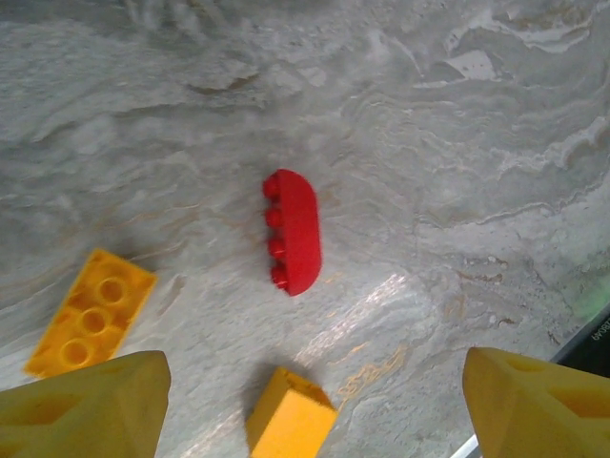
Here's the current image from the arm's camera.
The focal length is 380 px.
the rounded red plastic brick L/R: left
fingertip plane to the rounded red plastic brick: 10 cm
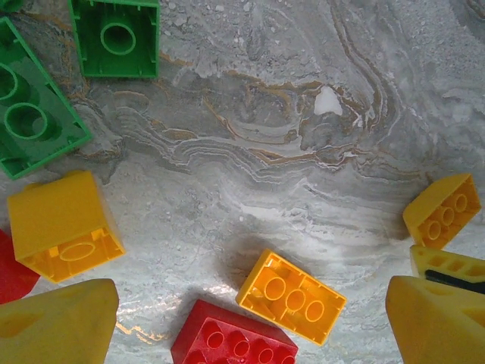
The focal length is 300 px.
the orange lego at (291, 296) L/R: right
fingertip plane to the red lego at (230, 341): 3 cm
